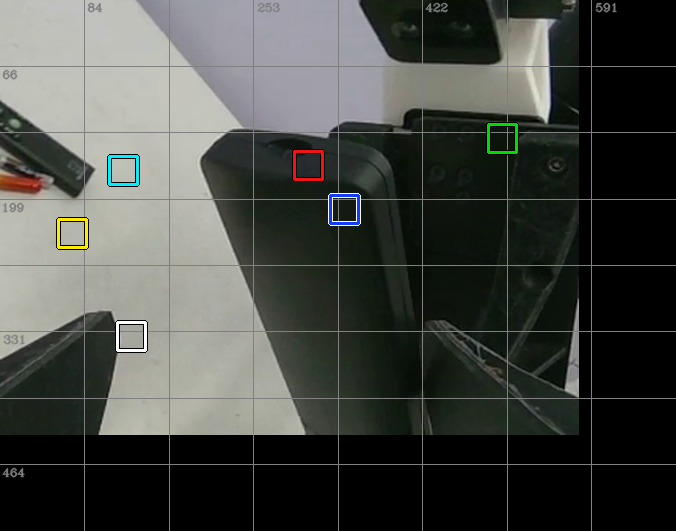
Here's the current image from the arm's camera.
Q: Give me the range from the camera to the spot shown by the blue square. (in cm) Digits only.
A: 11.8
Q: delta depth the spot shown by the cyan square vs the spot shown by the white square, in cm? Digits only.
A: 12.0
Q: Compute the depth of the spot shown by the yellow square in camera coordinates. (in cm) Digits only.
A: 48.4
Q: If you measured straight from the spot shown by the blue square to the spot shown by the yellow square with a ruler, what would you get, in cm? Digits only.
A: 40.9
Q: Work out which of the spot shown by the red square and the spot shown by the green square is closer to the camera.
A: spot shown by the red square
